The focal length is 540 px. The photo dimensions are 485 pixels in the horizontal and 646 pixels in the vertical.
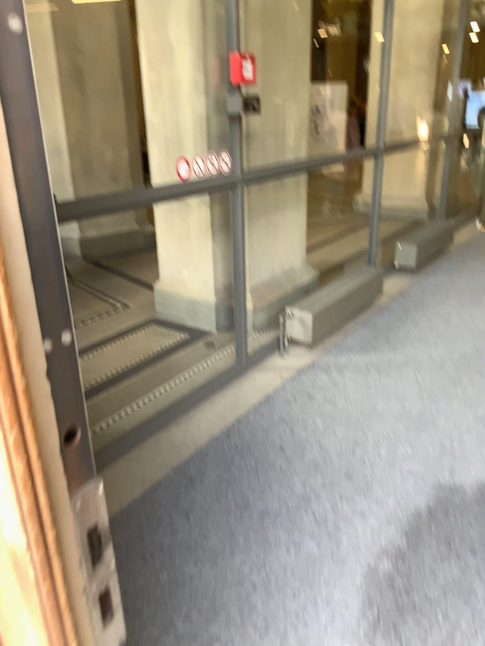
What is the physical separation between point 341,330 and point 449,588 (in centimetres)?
221

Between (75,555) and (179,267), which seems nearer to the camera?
(75,555)

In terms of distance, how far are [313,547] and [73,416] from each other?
1.69 meters

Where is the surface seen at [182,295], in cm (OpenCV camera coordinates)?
(-46, -19, 399)

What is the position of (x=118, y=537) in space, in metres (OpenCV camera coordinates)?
(-0.47, 0.81, 2.00)

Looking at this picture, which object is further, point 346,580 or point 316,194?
point 316,194

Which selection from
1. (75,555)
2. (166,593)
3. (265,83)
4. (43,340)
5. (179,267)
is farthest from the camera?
(179,267)

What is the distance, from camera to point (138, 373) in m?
3.31

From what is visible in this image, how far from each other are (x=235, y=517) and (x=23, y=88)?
1971 millimetres

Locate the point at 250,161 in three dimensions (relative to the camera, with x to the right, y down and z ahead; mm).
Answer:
(43, -1048, 3516)

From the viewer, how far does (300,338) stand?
3.43 meters

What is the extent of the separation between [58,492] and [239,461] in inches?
81.2

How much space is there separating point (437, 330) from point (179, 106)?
2.34m

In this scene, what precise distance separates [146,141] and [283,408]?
218 cm

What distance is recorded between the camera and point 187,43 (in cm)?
336

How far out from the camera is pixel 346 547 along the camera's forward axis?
195cm

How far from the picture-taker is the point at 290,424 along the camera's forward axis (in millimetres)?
2723

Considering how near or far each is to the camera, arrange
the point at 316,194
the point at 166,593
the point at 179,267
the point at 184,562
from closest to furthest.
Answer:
the point at 166,593 < the point at 184,562 < the point at 179,267 < the point at 316,194

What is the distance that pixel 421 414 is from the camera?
2777 millimetres

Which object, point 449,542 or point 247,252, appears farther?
point 247,252

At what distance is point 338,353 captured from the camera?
349cm

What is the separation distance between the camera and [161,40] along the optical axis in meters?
3.40

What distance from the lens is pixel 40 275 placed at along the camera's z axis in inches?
16.3
